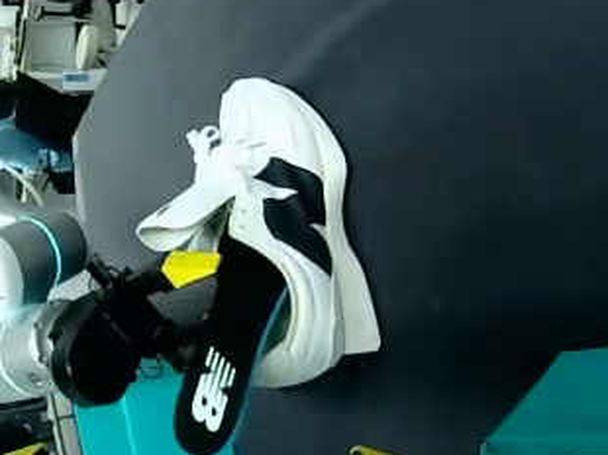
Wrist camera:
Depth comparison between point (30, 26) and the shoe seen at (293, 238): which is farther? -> In this photo, of point (30, 26) and the shoe seen at (293, 238), the more distant one is point (30, 26).
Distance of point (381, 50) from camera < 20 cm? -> nope
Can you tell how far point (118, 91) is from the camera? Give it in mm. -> From where the picture was taken, point (118, 91) is about 779 mm away.
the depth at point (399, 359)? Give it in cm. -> From the lens, point (399, 359) is about 32.0 cm away.
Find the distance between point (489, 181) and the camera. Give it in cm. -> Seen from the camera, point (489, 181) lies at a depth of 26.8 cm.
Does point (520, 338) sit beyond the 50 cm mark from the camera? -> nope
